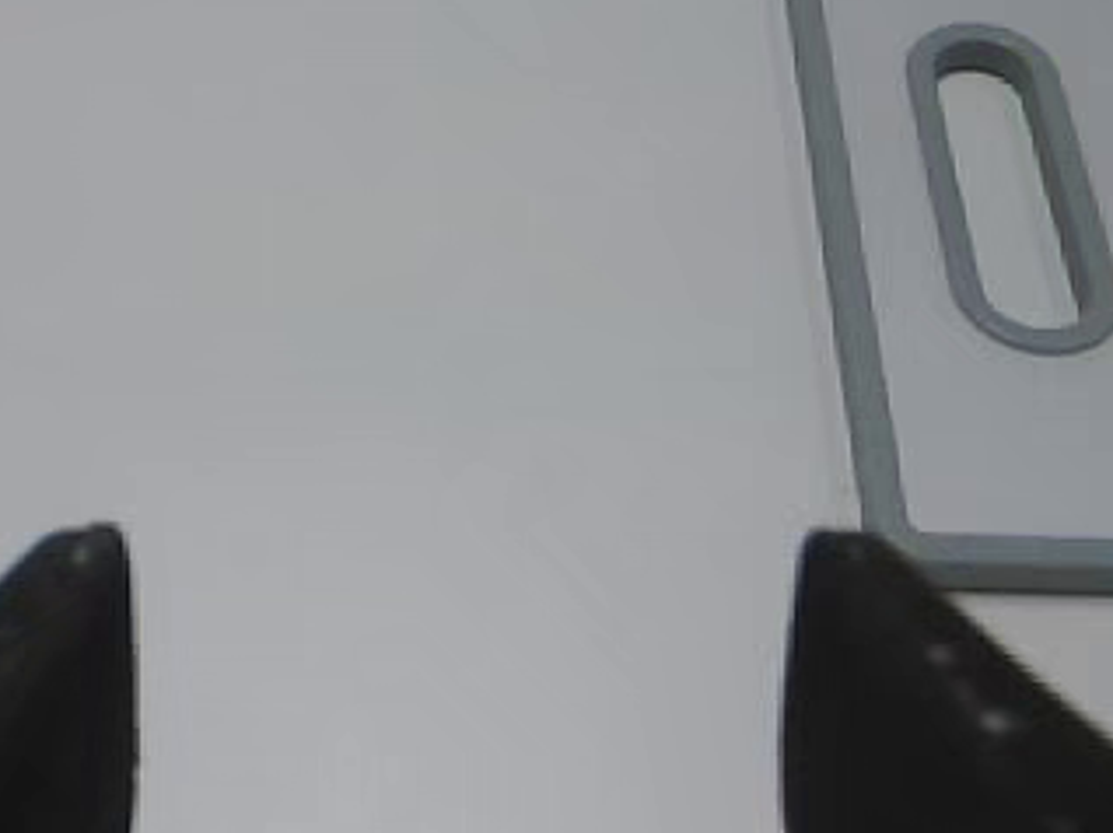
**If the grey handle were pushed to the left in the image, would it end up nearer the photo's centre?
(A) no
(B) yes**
B

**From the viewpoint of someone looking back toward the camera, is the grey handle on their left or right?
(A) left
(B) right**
A

